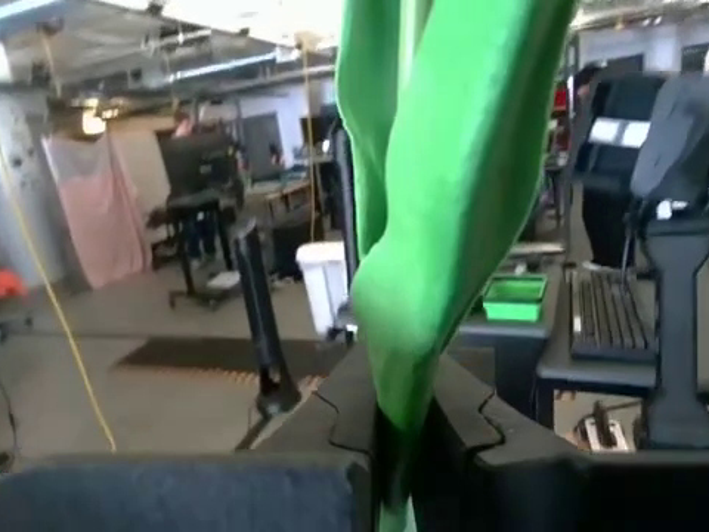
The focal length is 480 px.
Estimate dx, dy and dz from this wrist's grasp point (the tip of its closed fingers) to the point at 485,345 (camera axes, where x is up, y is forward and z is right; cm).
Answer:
(-13.4, 82.7, 24.7)

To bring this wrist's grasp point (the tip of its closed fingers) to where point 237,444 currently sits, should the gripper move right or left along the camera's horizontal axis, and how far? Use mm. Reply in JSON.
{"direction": "left", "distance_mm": 579}

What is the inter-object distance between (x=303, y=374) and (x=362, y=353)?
2.837m

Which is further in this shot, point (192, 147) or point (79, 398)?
point (192, 147)

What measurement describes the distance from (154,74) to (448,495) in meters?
5.703

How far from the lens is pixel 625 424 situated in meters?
0.771

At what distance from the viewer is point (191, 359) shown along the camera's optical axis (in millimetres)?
3231

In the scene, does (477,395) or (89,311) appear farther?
(89,311)

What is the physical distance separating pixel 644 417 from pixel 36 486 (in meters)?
0.725

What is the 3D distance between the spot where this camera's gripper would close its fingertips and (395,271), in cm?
4.4

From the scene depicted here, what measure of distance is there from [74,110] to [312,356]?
388.5 centimetres

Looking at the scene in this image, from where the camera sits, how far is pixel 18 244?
472.7cm

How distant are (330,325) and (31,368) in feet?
7.246

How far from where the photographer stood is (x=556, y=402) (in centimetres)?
89.7

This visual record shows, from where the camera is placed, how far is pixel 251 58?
4.905m

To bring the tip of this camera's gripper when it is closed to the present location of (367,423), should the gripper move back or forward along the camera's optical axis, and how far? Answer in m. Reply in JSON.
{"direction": "back", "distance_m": 0.045}

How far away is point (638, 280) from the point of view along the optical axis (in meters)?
1.179

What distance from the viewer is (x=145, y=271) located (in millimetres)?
5500

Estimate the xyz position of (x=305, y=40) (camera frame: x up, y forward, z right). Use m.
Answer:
(2.278, 4.832, -0.503)

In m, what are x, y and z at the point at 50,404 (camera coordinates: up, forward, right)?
(-0.851, 2.879, -1.872)

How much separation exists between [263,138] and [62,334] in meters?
2.540

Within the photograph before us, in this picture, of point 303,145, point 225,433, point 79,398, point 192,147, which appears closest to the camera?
point 225,433

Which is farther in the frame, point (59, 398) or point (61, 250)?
point (61, 250)

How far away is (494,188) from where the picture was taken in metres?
0.063

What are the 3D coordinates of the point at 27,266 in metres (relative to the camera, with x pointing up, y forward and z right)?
(-0.008, 4.804, -3.359)

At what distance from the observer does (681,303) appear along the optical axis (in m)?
0.562

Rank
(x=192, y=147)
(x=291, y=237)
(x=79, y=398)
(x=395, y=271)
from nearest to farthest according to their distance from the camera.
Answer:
(x=395, y=271) < (x=79, y=398) < (x=192, y=147) < (x=291, y=237)
